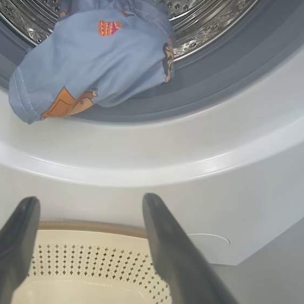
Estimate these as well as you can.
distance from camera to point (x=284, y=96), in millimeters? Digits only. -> 238
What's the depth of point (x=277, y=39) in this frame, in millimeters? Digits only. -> 209
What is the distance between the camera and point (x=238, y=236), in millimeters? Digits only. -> 385
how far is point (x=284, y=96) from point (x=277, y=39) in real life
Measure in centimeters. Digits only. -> 4.9
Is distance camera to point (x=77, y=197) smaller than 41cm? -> Yes.
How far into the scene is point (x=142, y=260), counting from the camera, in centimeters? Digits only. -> 38.3
